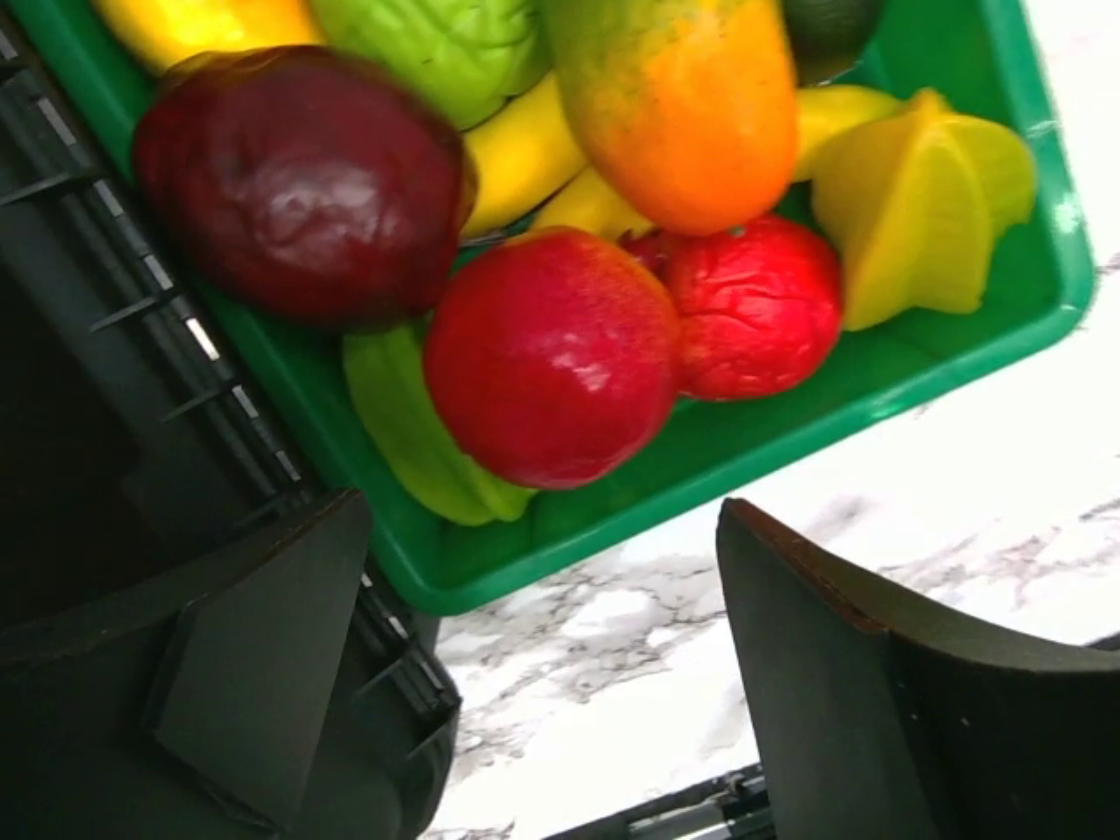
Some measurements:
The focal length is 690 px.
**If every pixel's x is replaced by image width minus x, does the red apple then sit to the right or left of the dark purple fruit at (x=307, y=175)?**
left

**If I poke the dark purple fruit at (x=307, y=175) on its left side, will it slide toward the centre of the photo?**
yes

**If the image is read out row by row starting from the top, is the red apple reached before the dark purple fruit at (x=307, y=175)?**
no

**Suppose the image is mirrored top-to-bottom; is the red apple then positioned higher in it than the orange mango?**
yes

